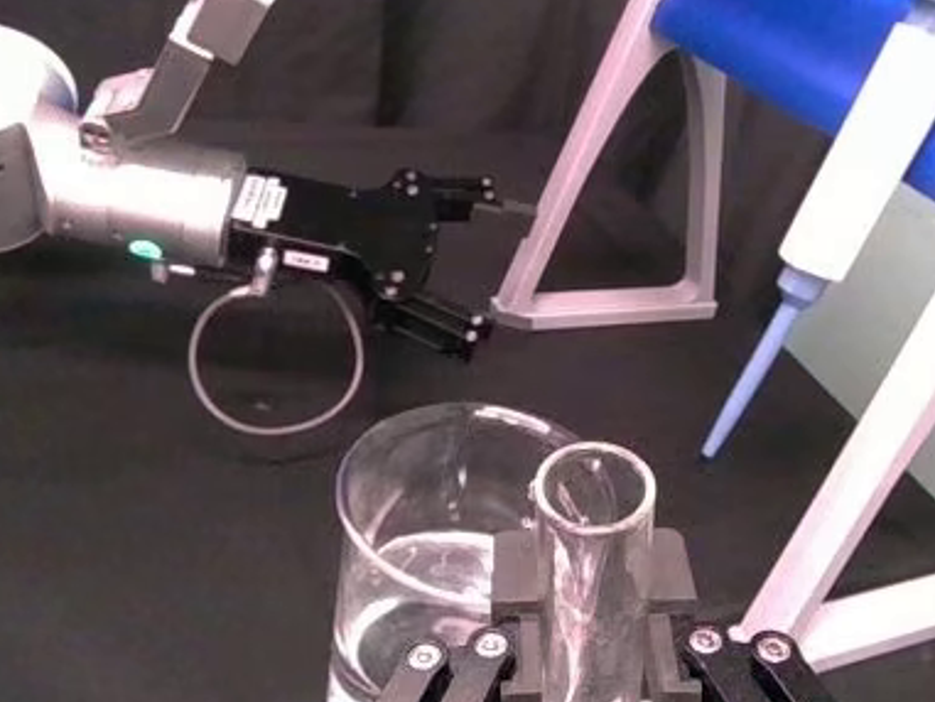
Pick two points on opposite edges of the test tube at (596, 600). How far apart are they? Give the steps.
Actual span ≈ 1.5 cm
Opposite edges: (543, 600), (646, 600)
Span in pixels = 646 − 543 = 103 px
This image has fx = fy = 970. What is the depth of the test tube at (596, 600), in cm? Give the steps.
Depth = focal length × actual span / span in pixels = 970 × 1.5 / 103 = 14.1 cm
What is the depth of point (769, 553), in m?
0.500
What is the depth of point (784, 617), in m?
0.406
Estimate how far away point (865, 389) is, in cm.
102.8
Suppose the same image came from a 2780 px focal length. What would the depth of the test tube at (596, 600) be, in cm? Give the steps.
Depth = focal length × actual span / span in pixels = 2780 × 1.5 / 103 = 40.5 cm
